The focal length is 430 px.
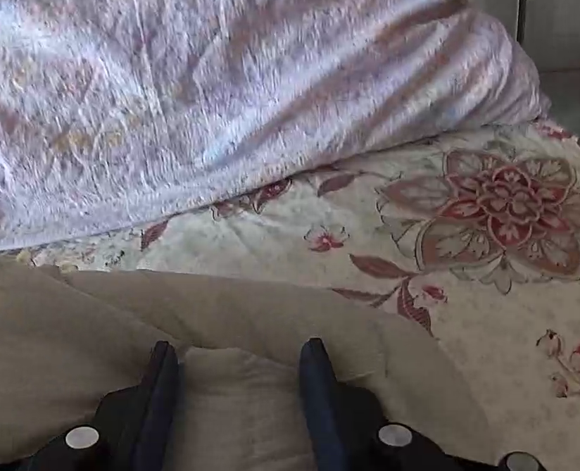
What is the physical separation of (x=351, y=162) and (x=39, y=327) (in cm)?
27.7

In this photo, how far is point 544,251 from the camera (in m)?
0.25

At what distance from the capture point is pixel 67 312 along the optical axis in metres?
0.11

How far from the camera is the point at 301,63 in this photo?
300 millimetres

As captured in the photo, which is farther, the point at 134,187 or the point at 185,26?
the point at 134,187

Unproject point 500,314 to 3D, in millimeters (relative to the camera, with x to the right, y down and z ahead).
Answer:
(118, 42, 219)

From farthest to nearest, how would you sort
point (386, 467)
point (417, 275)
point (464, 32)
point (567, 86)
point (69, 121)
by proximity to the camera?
point (567, 86) → point (464, 32) → point (69, 121) → point (417, 275) → point (386, 467)

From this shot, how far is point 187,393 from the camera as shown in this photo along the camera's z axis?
102mm

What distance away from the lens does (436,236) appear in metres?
0.27

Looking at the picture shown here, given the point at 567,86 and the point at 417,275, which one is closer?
the point at 417,275

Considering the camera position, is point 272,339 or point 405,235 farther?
point 405,235

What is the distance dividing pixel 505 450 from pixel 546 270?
0.12m

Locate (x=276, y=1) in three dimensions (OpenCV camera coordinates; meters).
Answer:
(-0.005, -0.166, 0.276)

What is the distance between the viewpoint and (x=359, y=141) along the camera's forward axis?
0.32m

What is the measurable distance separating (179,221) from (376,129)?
0.529 feet

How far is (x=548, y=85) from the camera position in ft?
3.38

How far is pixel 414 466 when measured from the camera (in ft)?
0.23

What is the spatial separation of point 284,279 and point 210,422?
16.1 cm

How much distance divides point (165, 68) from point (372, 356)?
244 mm

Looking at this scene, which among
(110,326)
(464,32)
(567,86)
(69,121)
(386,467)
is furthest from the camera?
(567,86)

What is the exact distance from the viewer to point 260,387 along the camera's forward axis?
103 millimetres

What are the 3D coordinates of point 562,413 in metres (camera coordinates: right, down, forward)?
(0.136, 0.084, 0.168)

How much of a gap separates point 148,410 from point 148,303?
4.2 cm
